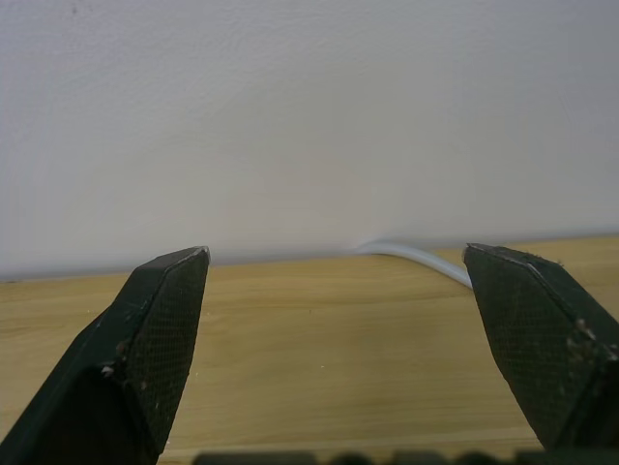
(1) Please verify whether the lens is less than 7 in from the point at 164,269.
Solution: Yes
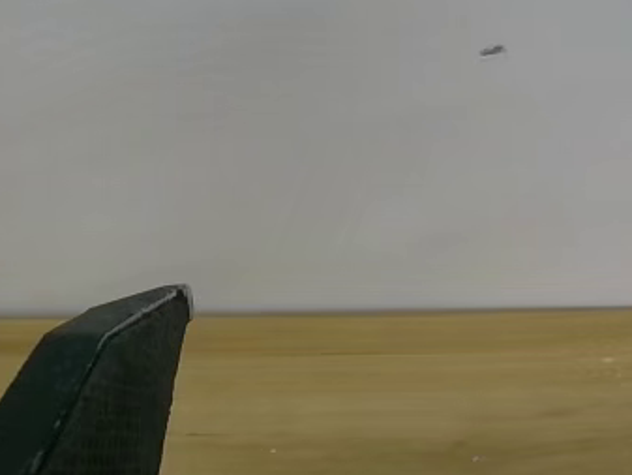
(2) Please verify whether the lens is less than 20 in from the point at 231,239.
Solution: Yes
